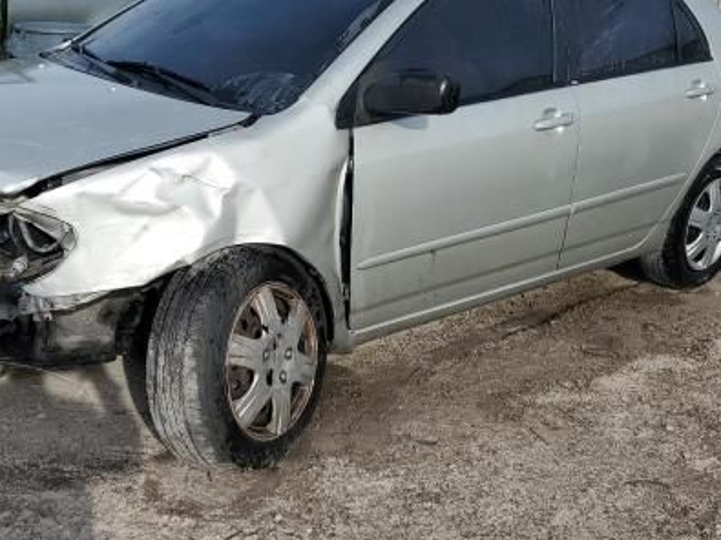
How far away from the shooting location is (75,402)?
355cm

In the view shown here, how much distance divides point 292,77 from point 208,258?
2.39 feet

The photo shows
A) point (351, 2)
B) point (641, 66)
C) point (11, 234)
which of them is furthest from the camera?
point (641, 66)

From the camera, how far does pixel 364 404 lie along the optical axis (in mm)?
3724

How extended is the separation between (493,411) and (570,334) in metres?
0.91

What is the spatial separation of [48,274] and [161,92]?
88cm

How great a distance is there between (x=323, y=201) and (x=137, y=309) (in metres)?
0.67

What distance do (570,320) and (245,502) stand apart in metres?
2.13

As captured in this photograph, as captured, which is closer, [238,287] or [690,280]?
[238,287]

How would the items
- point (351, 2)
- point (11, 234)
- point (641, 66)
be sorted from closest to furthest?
point (11, 234) → point (351, 2) → point (641, 66)

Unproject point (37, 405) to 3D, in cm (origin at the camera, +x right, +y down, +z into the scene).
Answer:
(-112, 47, 351)

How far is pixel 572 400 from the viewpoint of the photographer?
3898mm

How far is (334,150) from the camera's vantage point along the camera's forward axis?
10.4ft

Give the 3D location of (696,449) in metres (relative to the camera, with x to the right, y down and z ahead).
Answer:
(1.14, 0.61, 3.60)

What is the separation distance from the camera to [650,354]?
4384 mm

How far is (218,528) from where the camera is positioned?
2915 mm

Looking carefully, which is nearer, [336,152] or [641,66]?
[336,152]

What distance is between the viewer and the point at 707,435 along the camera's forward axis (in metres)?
3.71

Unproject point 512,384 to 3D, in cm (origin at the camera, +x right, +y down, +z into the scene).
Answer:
(58, 43, 398)

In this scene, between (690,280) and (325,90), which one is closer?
(325,90)

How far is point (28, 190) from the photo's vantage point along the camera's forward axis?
2.72m

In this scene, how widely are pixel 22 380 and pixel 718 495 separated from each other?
2.39 metres

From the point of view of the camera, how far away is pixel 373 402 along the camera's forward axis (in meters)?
3.74
